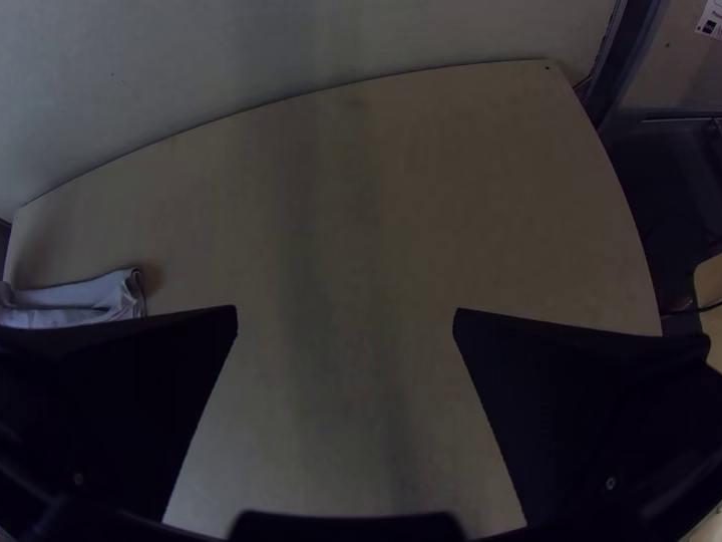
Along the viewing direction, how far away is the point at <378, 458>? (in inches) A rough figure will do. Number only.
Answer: 12
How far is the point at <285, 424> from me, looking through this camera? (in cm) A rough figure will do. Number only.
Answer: 33
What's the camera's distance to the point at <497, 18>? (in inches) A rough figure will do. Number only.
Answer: 13
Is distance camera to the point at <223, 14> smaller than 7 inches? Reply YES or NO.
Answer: NO
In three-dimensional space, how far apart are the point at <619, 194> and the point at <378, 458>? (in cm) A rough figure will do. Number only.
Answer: 40
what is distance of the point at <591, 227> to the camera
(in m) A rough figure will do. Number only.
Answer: 0.32
